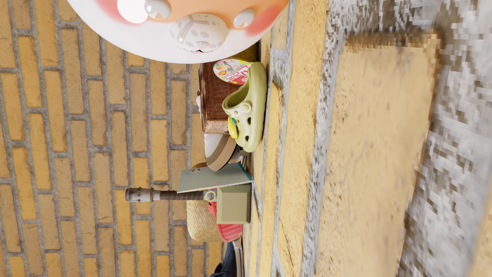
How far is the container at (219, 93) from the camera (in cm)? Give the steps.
Opposite edges: (215, 61), (219, 134)
True size across the line of sight ≈ 17.8 cm
Size in the image = √((219 - 215)² + (134 - 61)²) = 73 px
Focal length ≈ 350 px
Distance from the camera = focal length × true size / size in the image = 350 × 17.8 / 73 = 85.3 cm
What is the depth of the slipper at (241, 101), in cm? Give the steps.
Opposite edges: (256, 62), (246, 152)
True size across the line of sight ≈ 17.5 cm
Size in the image = √((256 - 246)² + (152 - 62)²) = 91 px
Distance from the camera = focal length × true size / size in the image = 350 × 17.5 / 91 = 67.3 cm
